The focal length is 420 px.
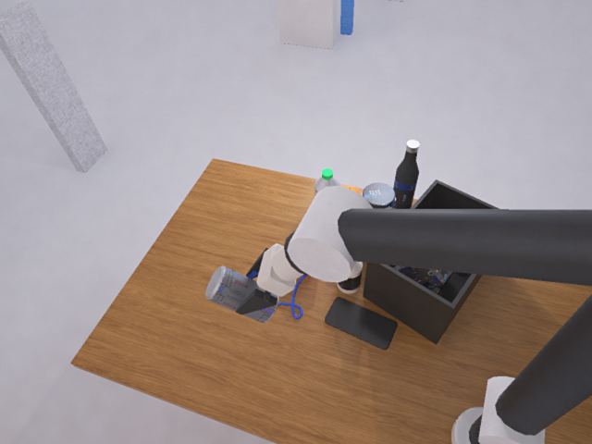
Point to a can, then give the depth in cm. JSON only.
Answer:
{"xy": [235, 292], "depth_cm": 73.0}

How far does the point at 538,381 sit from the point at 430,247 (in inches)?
9.84

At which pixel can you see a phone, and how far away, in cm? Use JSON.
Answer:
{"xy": [361, 323], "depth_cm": 97.8}

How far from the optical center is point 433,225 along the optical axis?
0.446 metres

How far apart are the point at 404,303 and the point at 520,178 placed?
61.82 inches

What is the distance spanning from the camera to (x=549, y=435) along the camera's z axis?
813 millimetres

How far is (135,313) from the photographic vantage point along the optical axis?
104.0 cm

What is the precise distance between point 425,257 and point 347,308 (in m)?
0.577

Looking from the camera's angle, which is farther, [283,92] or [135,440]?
[283,92]

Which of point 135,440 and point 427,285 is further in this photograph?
point 135,440

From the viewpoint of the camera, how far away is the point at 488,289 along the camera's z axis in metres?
1.023

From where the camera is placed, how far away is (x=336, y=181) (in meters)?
1.121

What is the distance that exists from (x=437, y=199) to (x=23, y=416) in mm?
1623

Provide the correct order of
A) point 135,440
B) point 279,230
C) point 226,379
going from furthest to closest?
point 135,440
point 279,230
point 226,379

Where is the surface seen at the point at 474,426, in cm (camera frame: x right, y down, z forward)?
(32.6, 37.6, 76.4)

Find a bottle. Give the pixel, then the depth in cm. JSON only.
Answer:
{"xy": [407, 177], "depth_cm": 108.8}

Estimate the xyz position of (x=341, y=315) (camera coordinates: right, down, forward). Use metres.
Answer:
(0.109, 0.224, 0.993)

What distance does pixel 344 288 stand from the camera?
1.025m

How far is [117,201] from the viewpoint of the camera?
2.206m

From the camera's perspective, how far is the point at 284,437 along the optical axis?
83.7cm
